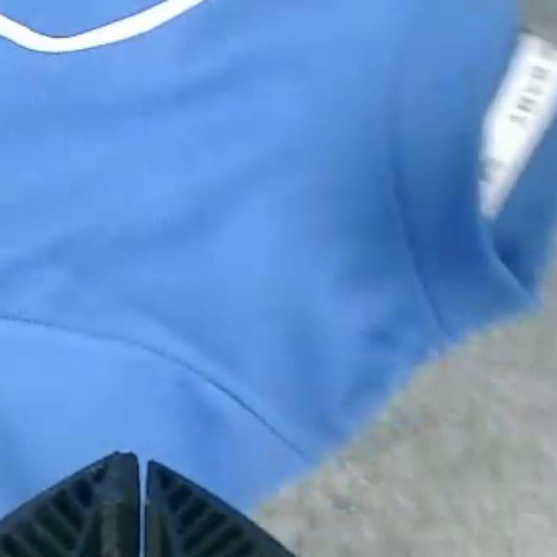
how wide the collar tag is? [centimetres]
1.5 cm
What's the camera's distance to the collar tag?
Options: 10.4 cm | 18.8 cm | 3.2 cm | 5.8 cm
18.8 cm
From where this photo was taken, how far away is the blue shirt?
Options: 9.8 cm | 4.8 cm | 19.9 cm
19.9 cm
